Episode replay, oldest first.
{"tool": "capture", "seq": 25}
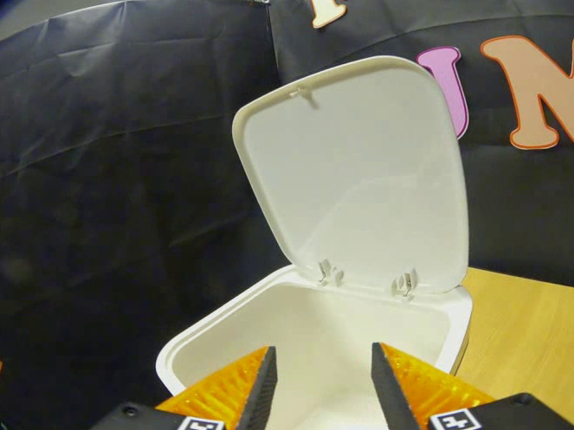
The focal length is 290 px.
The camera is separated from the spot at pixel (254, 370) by 114 mm.
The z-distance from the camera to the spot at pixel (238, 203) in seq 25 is 1098 mm.
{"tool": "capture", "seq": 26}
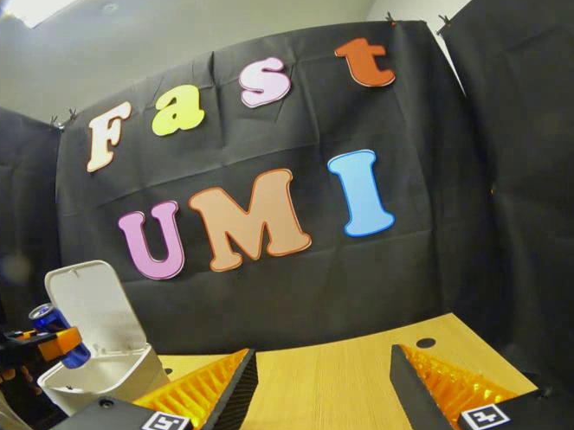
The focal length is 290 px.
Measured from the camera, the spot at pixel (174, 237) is 920 mm away.
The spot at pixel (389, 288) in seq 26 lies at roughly 789 mm from the camera.
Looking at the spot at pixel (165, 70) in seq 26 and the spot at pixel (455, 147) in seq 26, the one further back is the spot at pixel (165, 70) in seq 26.
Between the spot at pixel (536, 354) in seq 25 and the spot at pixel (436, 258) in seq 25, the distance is 344 mm.
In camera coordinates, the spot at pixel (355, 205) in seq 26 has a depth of 838 mm.
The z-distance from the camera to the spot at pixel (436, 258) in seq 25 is 177 mm.
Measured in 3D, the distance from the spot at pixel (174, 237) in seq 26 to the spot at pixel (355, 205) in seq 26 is 608 mm.
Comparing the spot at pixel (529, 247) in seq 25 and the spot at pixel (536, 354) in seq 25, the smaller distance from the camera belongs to the spot at pixel (536, 354) in seq 25.
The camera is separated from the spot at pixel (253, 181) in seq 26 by 898 mm.
